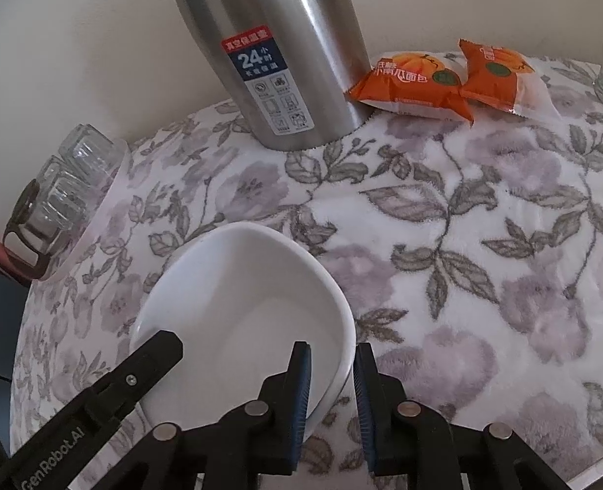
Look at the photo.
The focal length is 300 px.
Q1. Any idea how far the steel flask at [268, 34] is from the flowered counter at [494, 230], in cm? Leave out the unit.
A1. 19

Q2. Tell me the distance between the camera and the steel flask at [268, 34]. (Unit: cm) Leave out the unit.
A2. 16

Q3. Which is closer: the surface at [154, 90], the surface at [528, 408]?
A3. surface at [528, 408]

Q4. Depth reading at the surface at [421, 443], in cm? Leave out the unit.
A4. 6

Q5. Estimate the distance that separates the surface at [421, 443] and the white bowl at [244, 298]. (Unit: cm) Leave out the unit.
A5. 12

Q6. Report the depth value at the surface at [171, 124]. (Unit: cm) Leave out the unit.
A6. 41

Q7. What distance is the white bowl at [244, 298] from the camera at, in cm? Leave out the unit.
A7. 16

